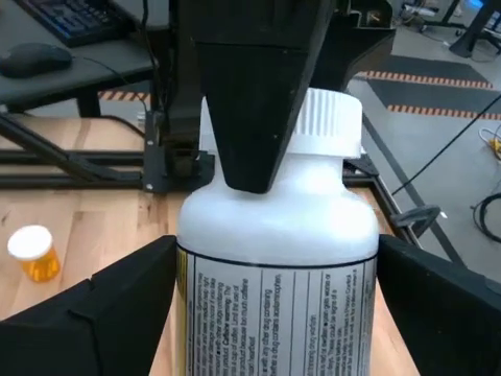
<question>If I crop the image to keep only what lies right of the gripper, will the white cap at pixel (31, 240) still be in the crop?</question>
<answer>No</answer>
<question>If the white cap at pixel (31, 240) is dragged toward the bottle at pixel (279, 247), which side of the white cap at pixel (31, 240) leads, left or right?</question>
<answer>Right</answer>
